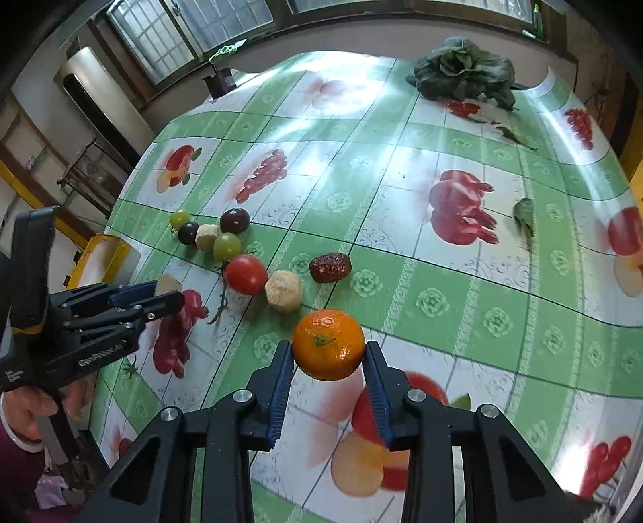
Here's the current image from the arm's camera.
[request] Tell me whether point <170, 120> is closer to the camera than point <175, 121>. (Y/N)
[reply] N
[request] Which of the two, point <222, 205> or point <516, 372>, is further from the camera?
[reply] point <222, 205>
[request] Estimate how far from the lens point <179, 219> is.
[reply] 261mm
